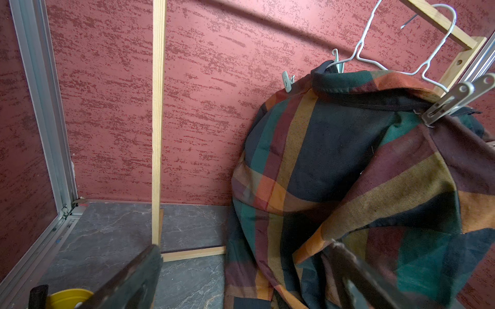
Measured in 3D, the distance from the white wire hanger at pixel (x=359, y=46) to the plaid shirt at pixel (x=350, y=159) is 15.6 inches.
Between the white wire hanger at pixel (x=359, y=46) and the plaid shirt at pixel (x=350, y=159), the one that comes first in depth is the plaid shirt.
